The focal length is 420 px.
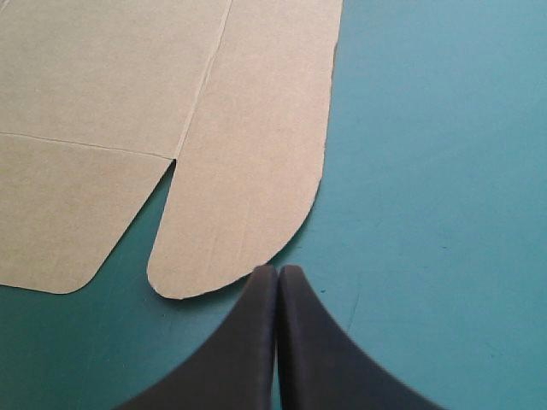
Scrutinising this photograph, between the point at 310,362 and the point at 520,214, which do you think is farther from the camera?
the point at 520,214

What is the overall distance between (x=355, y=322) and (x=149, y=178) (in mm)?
151

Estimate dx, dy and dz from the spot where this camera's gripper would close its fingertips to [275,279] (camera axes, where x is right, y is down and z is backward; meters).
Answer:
(-0.001, -0.008, 0.015)

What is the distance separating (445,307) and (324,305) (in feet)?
0.22

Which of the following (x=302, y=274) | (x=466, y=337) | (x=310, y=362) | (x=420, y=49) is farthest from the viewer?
(x=420, y=49)

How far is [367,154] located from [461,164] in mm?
61

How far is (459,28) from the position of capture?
0.33m

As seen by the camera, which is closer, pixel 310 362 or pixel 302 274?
pixel 310 362

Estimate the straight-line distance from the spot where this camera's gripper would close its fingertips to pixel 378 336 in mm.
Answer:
128

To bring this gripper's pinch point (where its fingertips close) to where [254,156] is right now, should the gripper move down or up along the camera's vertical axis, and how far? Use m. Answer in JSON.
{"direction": "up", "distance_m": 0.051}

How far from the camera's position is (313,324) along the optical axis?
0.09 meters

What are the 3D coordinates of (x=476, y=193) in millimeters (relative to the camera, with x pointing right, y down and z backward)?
(128, 5, -266)

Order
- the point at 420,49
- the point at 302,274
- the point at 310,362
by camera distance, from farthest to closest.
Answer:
the point at 420,49 → the point at 302,274 → the point at 310,362

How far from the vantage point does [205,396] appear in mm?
61

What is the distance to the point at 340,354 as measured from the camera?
0.250 feet

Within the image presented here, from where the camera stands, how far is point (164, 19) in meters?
0.34

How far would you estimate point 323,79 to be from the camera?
31.2 centimetres

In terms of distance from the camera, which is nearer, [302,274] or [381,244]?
[302,274]

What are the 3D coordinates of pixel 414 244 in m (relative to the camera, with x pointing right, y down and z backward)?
(0.084, 0.035, -0.251)

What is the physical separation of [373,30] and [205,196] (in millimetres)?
191

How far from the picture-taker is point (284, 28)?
0.34 metres

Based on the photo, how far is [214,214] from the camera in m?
0.26

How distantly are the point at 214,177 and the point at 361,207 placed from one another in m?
0.10

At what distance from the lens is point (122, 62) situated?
1.035 feet

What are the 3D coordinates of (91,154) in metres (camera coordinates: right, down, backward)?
(-0.118, -0.020, -0.277)

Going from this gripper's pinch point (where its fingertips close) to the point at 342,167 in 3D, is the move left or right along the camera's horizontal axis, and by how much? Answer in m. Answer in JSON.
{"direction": "right", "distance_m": 0.044}

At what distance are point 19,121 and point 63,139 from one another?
0.04 m
